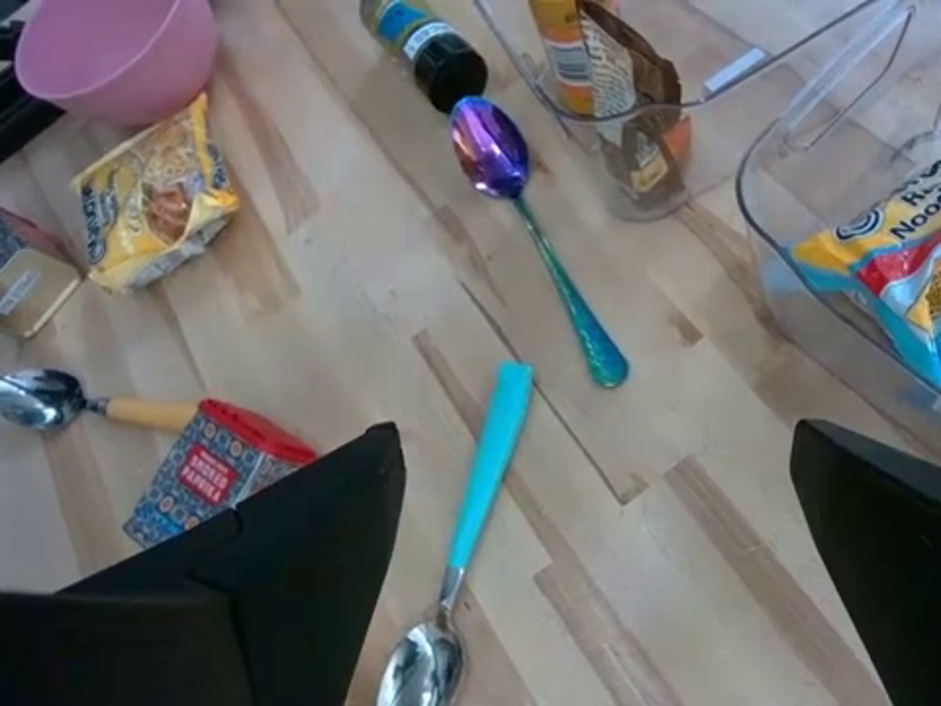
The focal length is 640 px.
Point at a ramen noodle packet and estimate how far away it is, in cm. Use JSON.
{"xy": [157, 195], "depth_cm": 42.5}
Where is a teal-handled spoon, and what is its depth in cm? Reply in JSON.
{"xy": [493, 155], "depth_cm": 38.3}
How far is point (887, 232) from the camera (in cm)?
27.3
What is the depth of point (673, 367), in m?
0.335
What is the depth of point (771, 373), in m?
0.320
